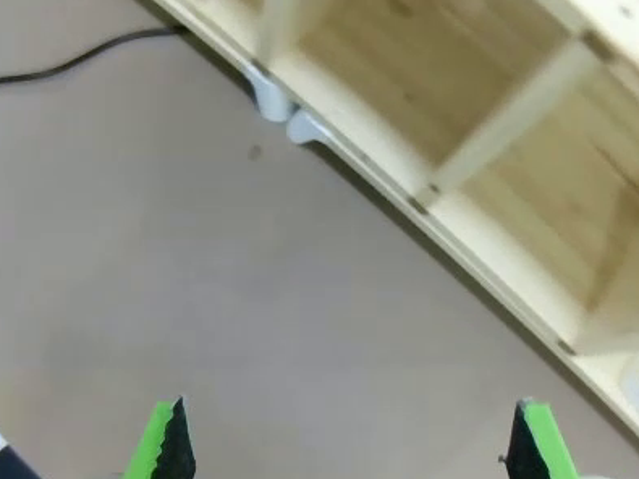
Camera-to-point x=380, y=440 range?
About 51.4 cm.
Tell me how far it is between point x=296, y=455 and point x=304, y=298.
About 14.3 cm.
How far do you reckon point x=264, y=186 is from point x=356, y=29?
About 17.5 cm.
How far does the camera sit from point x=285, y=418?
About 50.4 cm.
